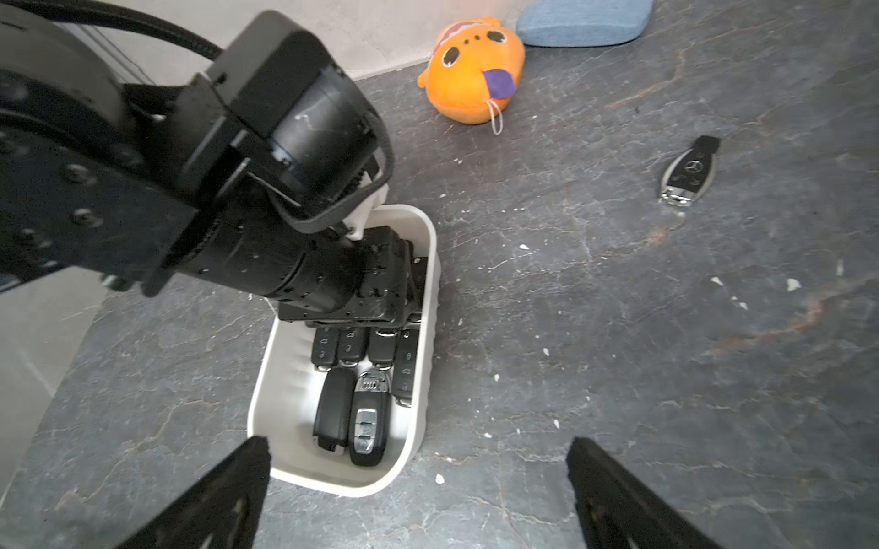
Once the image is turned upside down by a half-turn rotation, is the orange plush toy on the left or right of the silver-and-black fob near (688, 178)?
1) left
2) right

2)

Scanning the picture left to right like English text, which would you reach first, the silver-and-black fob or the car key near (371, 406)?
1) the silver-and-black fob
2) the car key

2)

